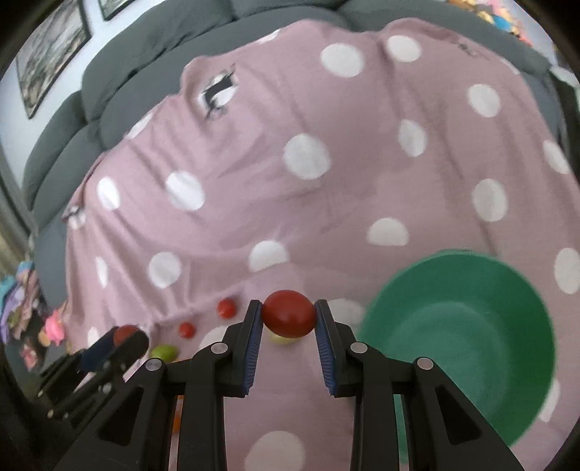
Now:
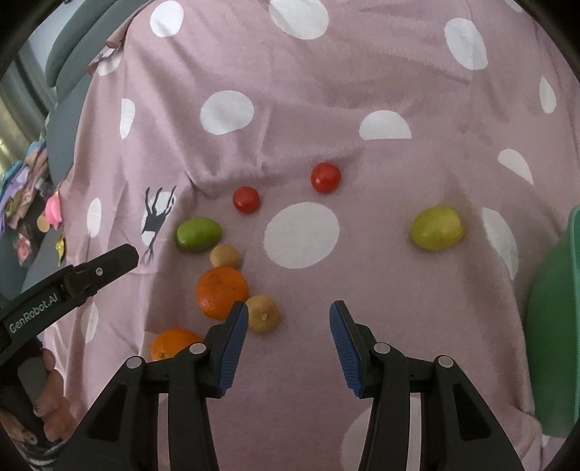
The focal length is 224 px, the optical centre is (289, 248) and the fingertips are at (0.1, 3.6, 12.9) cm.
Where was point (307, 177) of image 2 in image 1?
[217, 310]
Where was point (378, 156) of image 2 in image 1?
[261, 283]
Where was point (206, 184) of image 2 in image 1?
[162, 322]
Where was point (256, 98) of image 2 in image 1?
[180, 255]
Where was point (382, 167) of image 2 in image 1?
[264, 289]
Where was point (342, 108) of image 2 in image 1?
[235, 249]
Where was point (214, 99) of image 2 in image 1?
[154, 260]
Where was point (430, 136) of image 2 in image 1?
[300, 248]
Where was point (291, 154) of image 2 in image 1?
[206, 297]
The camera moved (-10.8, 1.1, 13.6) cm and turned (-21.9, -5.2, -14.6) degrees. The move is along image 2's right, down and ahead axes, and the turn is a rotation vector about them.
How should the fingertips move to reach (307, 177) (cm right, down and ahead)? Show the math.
Match in image 1: (217, 310)
Lens distortion: too large to triangulate
Depth by eye: about 22.6 cm
Right of the camera: about 1.9 cm
Down from the camera: about -7.4 cm
From the fingertips = (right, down, depth) - fingertips = (1.9, -7.4, 22.6) - (0.1, 3.6, 12.9) = (1.8, -11.0, 9.7) cm
Between the fingers? no
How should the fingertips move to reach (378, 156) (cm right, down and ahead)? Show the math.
Match in image 1: (261, 283)
Lens distortion: too large to triangulate
Depth by eye: about 20.0 cm
Right of the camera: about 9.1 cm
Down from the camera: about -9.3 cm
From the fingertips = (right, down, depth) - fingertips = (9.1, -9.3, 20.0) - (0.1, 3.6, 12.9) = (9.0, -12.9, 7.1) cm
Between the fingers? no
